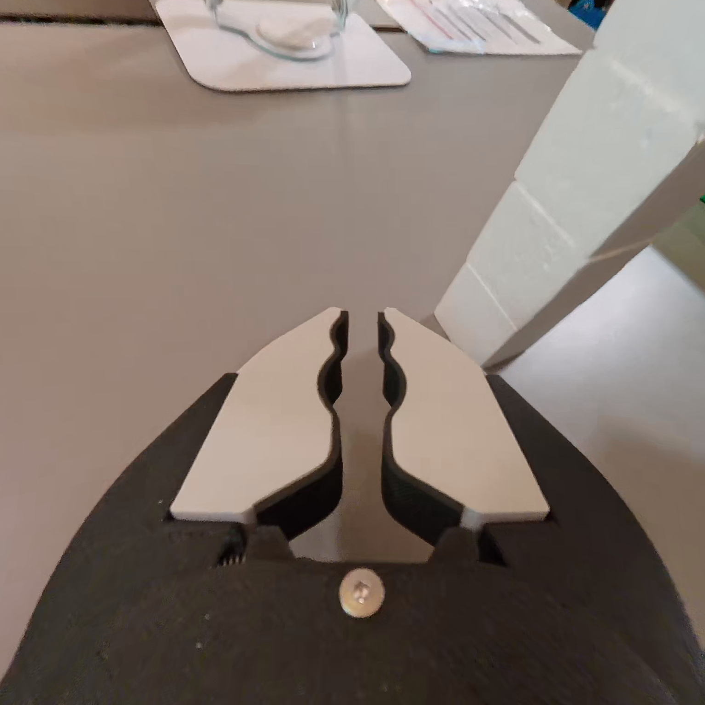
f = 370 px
true distance the point at (x=702, y=108) to the point at (x=256, y=100): 324 millimetres
estimated depth of the point at (x=702, y=108): 96 millimetres
the point at (x=409, y=36) ↔ the point at (x=644, y=375) distance: 474 millimetres
range offset the point at (x=409, y=36) behind the point at (x=458, y=430): 366 millimetres
foreground pick, the point at (x=649, y=324) vs the point at (x=475, y=457): The point at (x=475, y=457)
nearer item, the point at (x=256, y=100) vs the point at (x=644, y=375): The point at (x=644, y=375)
3D dist the point at (x=458, y=430) to the point at (x=475, y=457): 7 millimetres
